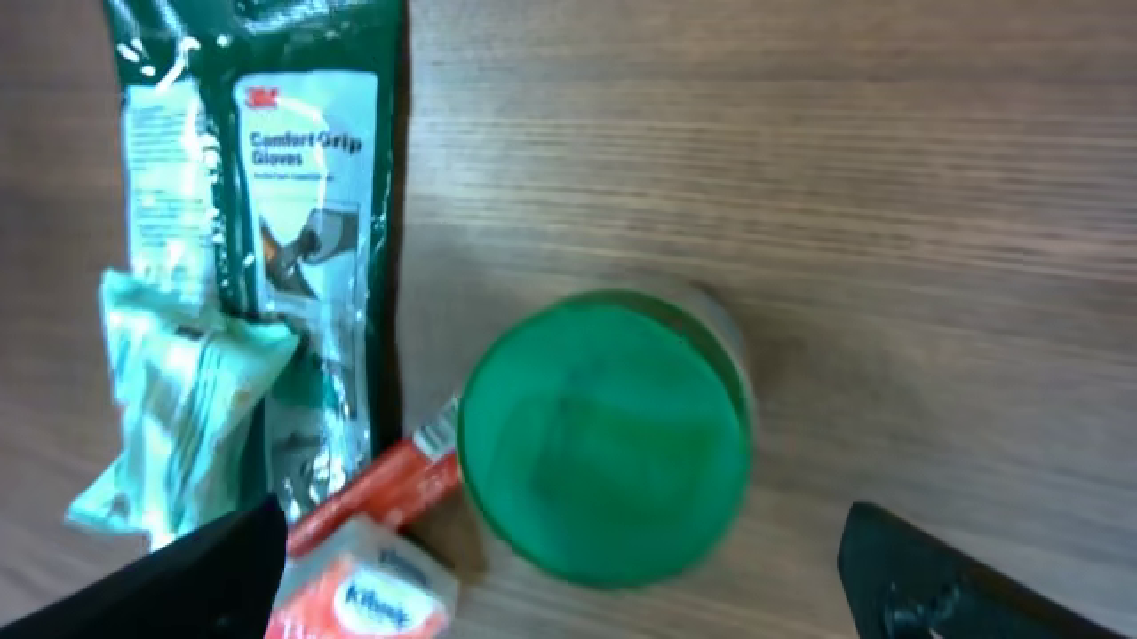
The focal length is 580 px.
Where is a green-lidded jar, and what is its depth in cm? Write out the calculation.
Location: (606, 423)
Endpoints: (459, 437), (750, 437)
Span in pixels = 750 − 459 = 291 px
Real span ≈ 6.5 cm
Distance = focal length × real span / span in pixels = 580 × 6.5 / 291 = 13.0 cm
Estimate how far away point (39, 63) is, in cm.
27.9
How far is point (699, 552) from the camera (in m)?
0.121
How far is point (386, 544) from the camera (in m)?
0.221
